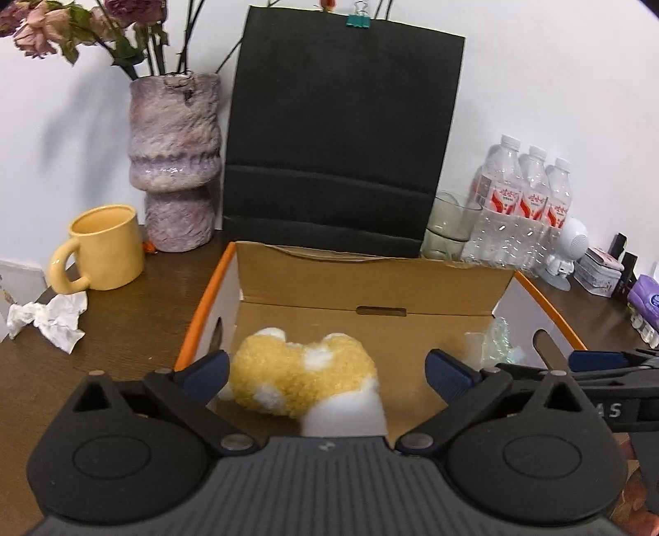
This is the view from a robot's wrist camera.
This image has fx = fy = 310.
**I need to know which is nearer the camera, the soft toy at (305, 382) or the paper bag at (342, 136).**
It's the soft toy.

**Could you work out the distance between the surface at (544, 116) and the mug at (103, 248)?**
Roughly 677 millimetres.

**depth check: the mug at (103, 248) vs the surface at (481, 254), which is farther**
The surface at (481, 254).

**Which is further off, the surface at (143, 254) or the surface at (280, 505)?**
I think the surface at (143, 254).

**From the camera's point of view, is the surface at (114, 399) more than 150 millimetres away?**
no

